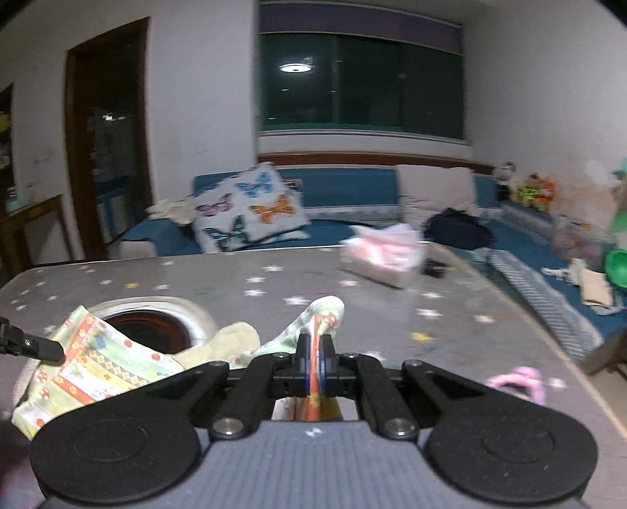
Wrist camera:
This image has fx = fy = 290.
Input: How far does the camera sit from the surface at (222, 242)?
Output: 148.5 cm.
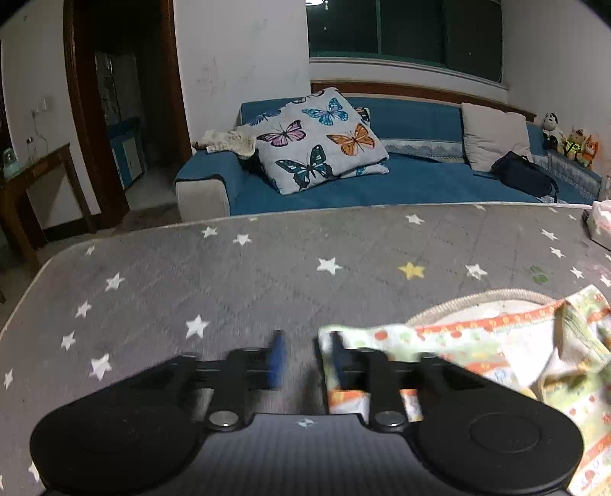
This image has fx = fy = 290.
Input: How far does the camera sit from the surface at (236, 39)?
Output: 123.7 cm.
